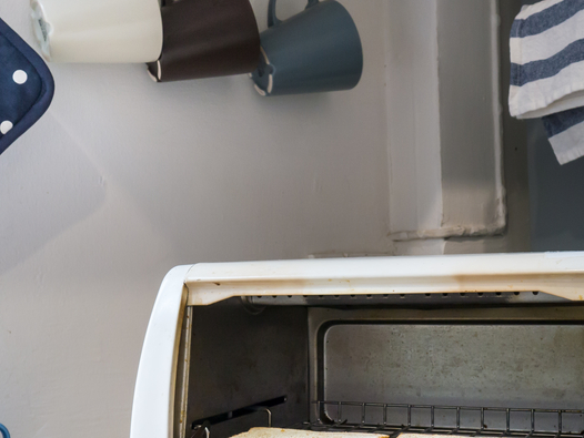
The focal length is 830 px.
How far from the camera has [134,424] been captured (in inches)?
28.5

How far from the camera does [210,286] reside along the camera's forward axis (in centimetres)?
76

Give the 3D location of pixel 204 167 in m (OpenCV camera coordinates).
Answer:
(-0.12, -0.07, 1.19)

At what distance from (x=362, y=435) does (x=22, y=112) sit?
0.55 metres

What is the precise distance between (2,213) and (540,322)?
25.6 inches

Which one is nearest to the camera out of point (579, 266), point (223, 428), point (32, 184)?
point (579, 266)

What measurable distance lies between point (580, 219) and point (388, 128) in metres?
0.34

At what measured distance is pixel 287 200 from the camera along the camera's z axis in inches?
50.0

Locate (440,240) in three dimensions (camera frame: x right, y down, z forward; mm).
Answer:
(231, 33, 1298)

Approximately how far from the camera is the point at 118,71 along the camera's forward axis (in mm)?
1126

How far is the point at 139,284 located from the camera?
3.70ft

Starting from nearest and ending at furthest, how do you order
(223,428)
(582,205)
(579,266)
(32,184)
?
(579,266) < (223,428) < (32,184) < (582,205)

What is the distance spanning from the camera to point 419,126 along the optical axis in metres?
1.34

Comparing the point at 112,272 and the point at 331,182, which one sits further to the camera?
the point at 331,182

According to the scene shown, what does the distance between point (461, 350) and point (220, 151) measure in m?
0.49

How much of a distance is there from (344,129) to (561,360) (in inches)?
23.5

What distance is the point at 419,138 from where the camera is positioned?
134 cm

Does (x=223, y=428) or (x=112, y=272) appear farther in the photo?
(x=112, y=272)

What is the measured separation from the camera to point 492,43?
53.9 inches

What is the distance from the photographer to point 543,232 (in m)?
1.33

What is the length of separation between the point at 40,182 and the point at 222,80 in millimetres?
306

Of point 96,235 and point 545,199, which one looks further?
point 545,199

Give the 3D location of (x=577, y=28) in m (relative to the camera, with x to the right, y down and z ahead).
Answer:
(0.36, -0.24, 1.08)
